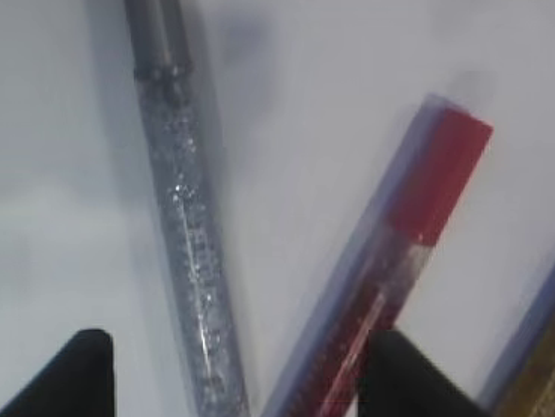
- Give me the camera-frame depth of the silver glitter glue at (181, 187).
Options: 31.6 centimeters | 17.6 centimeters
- 17.6 centimeters
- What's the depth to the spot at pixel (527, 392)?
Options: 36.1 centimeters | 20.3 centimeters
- 20.3 centimeters
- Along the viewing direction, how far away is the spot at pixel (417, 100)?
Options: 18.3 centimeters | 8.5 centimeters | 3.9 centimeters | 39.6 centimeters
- 18.3 centimeters
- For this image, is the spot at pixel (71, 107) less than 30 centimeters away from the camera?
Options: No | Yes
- Yes
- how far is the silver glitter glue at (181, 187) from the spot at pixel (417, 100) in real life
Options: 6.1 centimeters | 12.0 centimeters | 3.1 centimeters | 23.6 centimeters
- 6.1 centimeters
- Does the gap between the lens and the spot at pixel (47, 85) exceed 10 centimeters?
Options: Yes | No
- Yes
